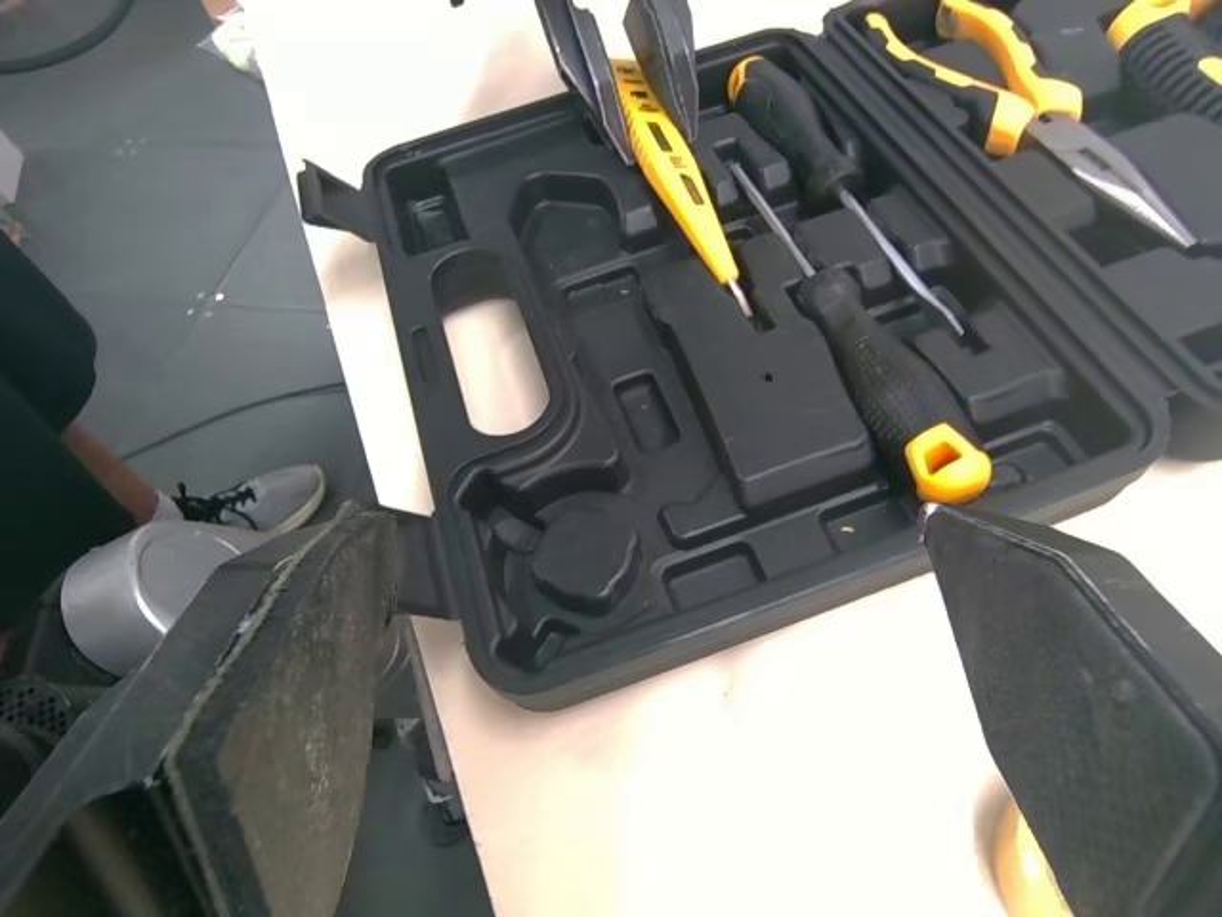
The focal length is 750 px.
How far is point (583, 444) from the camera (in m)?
0.223
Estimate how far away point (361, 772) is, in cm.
8.0
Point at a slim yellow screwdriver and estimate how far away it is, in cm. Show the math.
Pixel: (659, 148)
Endpoints: (661, 199), (702, 179)
Size in the image = √((702 − 661)² + (199 − 179)²) = 46 px
Actual size ≈ 1.7 cm
Depth = focal length × actual size ÷ size in the image = 750 × 1.7 ÷ 46 = 27.7 cm
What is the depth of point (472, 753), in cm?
20.5
